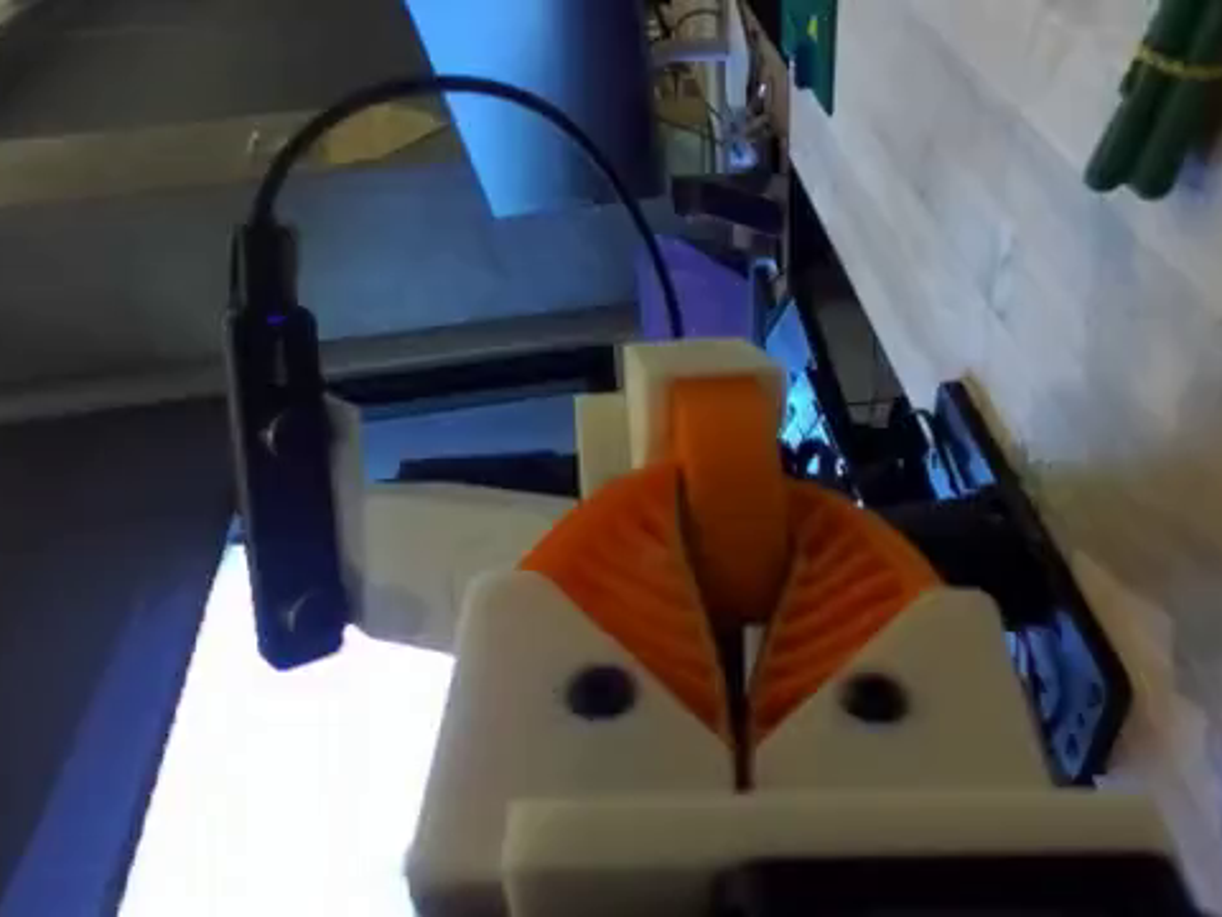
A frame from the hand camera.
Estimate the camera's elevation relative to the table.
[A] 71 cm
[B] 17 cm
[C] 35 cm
[B]
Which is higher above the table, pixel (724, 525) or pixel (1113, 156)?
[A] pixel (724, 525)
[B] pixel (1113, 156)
[A]
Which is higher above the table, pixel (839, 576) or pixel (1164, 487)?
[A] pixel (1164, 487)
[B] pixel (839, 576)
[B]
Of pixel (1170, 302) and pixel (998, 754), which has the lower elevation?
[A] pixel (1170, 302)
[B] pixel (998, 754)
[A]
